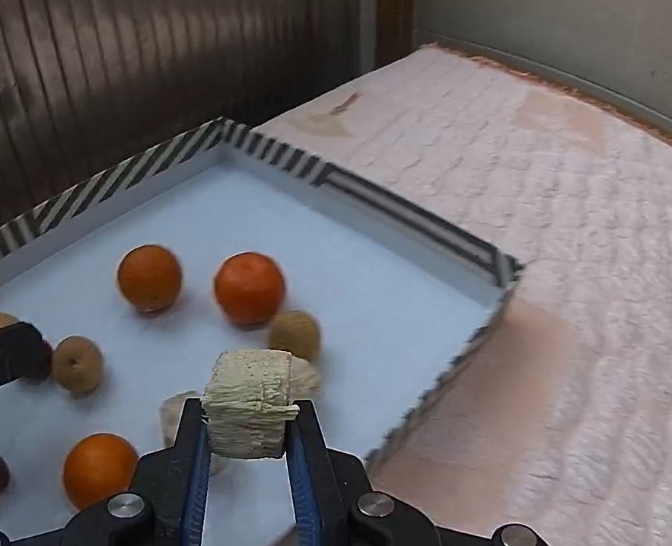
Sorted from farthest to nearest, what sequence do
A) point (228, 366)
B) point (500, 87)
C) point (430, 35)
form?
point (430, 35)
point (500, 87)
point (228, 366)

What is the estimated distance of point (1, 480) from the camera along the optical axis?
0.451ft

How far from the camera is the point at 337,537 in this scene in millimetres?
71

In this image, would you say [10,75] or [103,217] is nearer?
[103,217]

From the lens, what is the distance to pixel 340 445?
0.178 m

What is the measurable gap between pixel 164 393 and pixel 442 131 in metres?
0.322

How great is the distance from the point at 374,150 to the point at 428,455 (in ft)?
0.810

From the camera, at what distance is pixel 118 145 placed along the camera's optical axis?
42.7 centimetres

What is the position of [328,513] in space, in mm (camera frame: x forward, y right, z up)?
(75, 0, -42)

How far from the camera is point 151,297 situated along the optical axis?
206 millimetres

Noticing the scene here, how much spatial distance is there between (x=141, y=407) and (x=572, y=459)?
0.192m

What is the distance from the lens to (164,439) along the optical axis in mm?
157

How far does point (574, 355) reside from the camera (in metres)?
0.221

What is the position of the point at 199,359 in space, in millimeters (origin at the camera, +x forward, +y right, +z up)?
(203, -61, -39)

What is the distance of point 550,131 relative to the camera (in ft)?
1.388

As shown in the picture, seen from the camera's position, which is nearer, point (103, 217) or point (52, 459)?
point (52, 459)

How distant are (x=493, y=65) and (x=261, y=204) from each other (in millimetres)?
451

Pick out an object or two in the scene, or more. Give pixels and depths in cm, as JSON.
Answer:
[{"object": "pink quilted mattress", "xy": [616, 333], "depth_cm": 23.5}]
